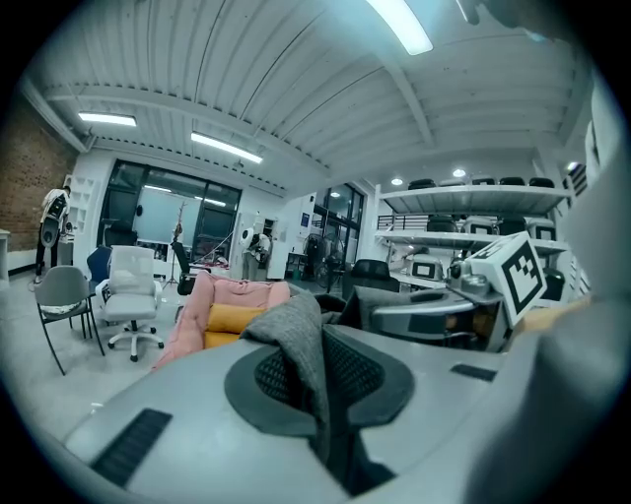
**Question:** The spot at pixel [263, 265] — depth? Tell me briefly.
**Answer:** Estimated at 3.74 m.

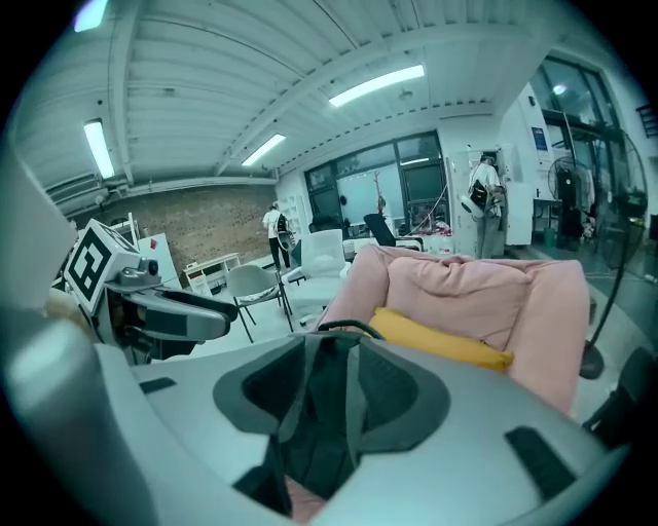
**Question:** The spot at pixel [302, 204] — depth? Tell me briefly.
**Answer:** Estimated at 4.24 m.

